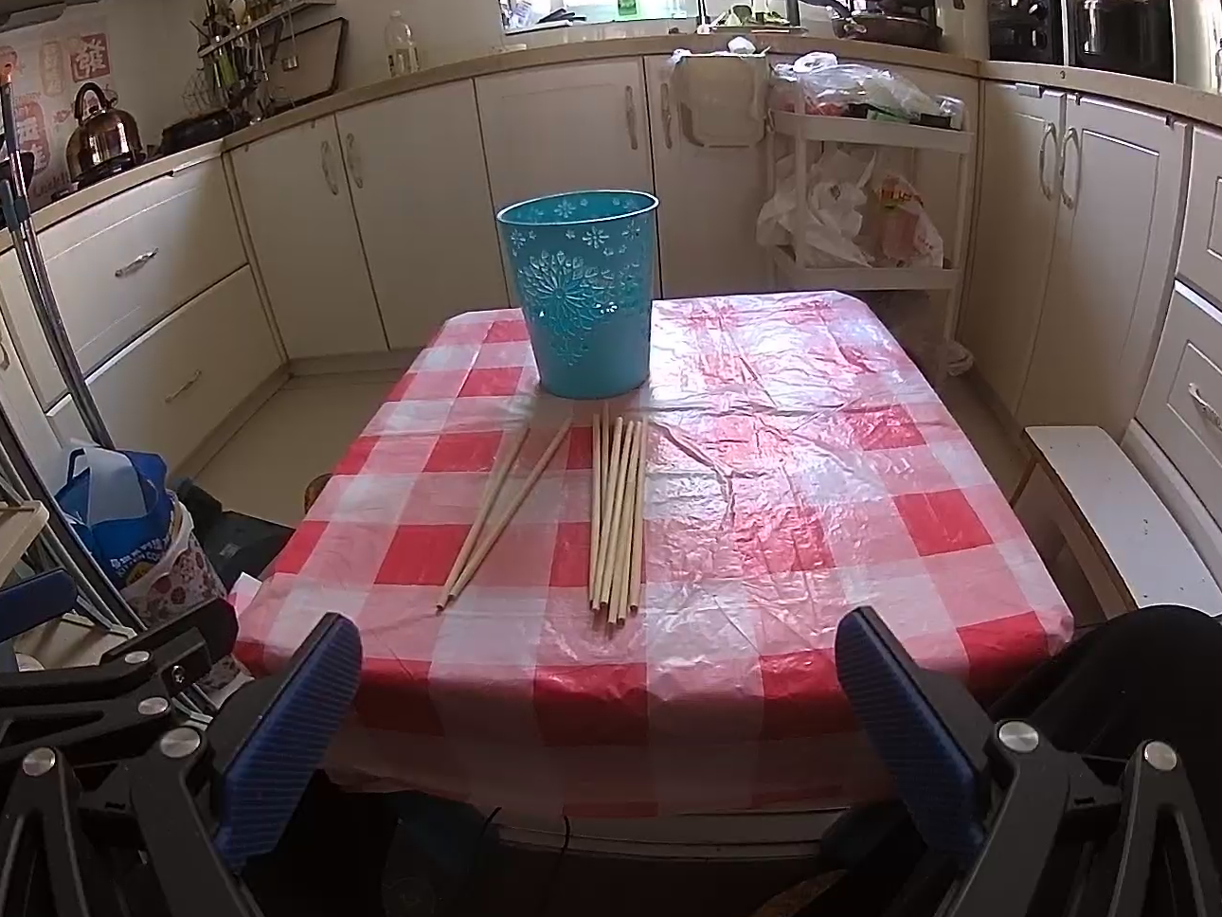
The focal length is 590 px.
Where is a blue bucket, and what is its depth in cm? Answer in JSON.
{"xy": [582, 251], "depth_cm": 41.5}
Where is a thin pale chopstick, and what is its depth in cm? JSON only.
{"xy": [508, 457], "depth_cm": 43.8}
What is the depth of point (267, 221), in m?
1.305
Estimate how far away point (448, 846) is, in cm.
49.3
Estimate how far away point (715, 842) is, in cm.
54.5
